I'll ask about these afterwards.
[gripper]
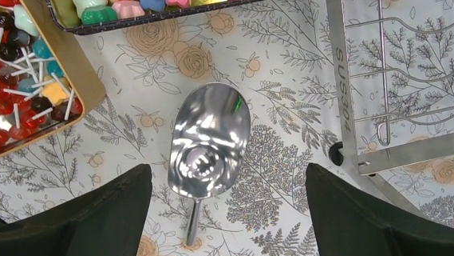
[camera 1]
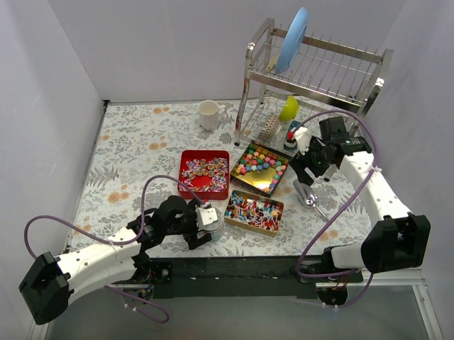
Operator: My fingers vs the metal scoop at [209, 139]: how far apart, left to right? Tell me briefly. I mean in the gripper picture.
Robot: Estimate: 1.5 centimetres to the left.
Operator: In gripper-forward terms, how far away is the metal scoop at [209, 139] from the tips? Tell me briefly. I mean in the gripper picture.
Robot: 6.2 centimetres along the approach axis.
